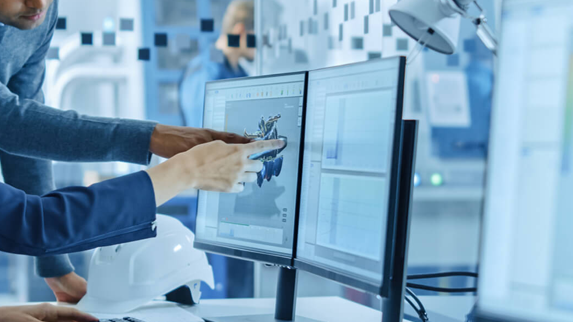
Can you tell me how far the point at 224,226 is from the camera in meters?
1.71

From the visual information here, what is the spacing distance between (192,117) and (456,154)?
1234 mm

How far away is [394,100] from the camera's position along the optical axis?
119 cm

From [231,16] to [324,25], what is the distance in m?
0.55

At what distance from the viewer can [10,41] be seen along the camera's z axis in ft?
6.79

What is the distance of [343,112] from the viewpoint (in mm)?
1351

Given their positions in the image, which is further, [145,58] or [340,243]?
[145,58]

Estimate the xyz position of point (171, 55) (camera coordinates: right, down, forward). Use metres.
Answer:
(-0.41, -0.37, 3.10)

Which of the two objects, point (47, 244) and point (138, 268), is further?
point (138, 268)

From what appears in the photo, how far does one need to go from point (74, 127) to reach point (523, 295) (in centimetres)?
102

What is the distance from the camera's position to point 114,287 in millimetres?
1751

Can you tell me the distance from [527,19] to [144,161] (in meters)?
0.88

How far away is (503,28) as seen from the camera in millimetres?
910

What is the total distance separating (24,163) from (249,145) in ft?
3.03

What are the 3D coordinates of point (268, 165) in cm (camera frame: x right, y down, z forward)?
(-3, 1, 155)

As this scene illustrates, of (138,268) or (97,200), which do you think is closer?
(97,200)

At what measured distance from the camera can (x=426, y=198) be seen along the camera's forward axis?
2151mm

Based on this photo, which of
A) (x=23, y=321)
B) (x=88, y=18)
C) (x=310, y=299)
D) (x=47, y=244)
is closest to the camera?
(x=47, y=244)

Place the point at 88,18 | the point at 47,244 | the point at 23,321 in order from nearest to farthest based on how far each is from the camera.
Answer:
the point at 47,244, the point at 23,321, the point at 88,18

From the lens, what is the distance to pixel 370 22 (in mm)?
2330

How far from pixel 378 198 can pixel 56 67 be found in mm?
2018

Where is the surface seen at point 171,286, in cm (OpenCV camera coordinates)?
(-23, 25, 178)

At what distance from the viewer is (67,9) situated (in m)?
3.01
